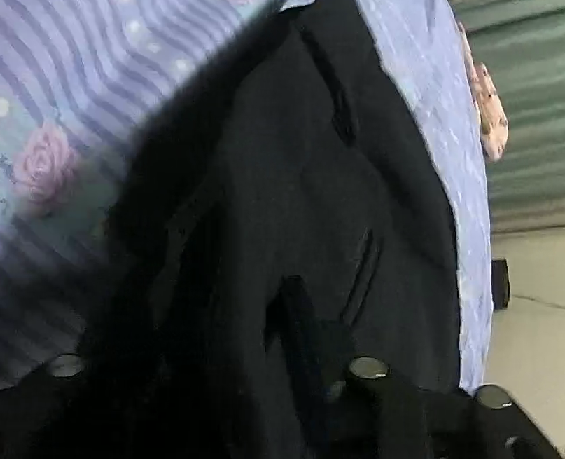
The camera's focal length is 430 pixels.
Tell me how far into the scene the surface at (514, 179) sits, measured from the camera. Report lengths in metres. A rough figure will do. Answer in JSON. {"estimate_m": 2.28}
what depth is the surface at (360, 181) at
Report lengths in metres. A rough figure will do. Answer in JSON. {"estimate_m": 0.18}
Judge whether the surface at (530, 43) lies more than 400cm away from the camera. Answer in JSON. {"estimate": false}
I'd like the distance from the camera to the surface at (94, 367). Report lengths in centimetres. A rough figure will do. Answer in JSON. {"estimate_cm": 8}
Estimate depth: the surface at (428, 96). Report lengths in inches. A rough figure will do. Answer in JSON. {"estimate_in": 14}
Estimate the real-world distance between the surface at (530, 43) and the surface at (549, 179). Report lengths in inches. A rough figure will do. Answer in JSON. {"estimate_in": 33}
